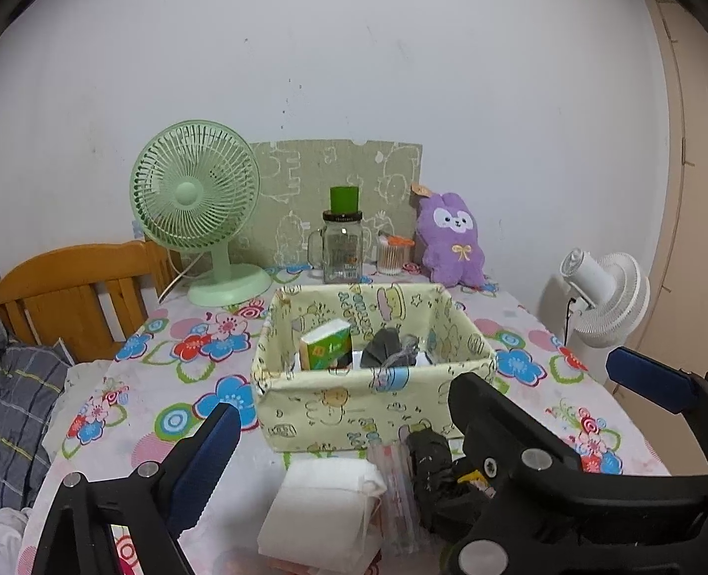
Q: Please tell me the depth of point (x=446, y=513) as seen from the camera. (in centimeters)
A: ~14.6cm.
Q: As seen in the photo, which lies farther from the camera: point (x=379, y=237) or point (x=184, y=495)?
A: Point (x=379, y=237).
Q: Determine whether point (x=330, y=547) or point (x=449, y=107) is closer to the camera.
A: Point (x=330, y=547).
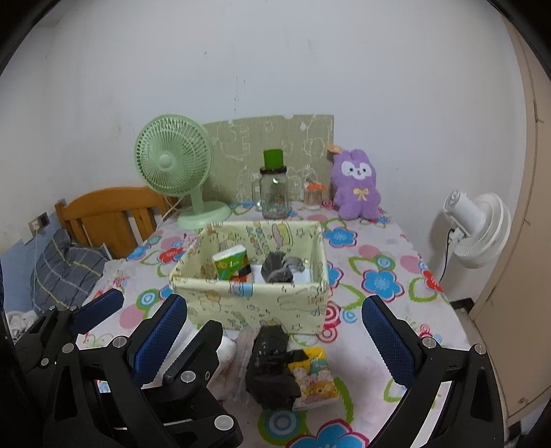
Q: Please tell me the depth of point (x=160, y=295) as seen from the camera. (in centimeters)
A: ~34.3cm.
Q: As seen in the photo, which lies farther from the camera: point (x=266, y=280) or point (x=192, y=146)?
A: Point (x=192, y=146).
Q: Determine whether point (x=160, y=84) or point (x=228, y=262) is closer to the camera.
A: Point (x=228, y=262).
